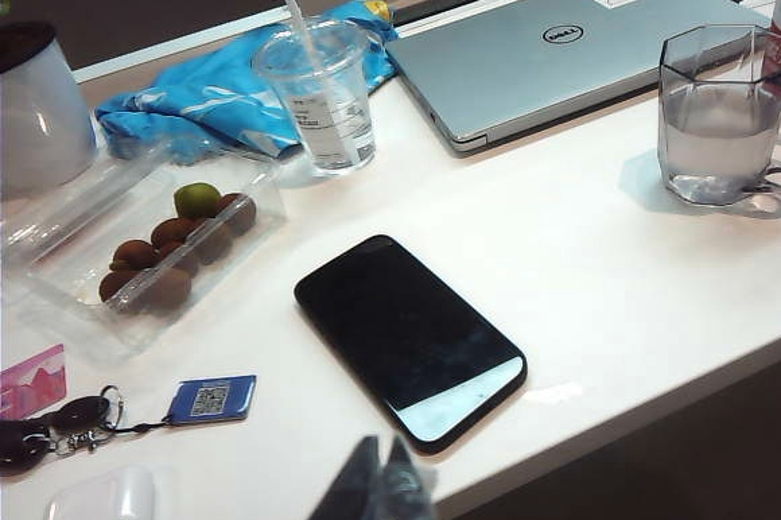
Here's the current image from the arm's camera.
Does the phone measure less than 4 cm in width? Answer: no
To place the phone at the mug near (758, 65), which direction across the image would it travel, left or right? Answer: right
Along the horizontal axis of the image, is the laptop left or right of the mug? Answer: left
Vertical direction only, in the image: which way is the phone from the mug, up or down? Answer: down
The phone doesn't move, so does the laptop have to travel farther from the camera or closer to the camera to get to it? Answer: closer
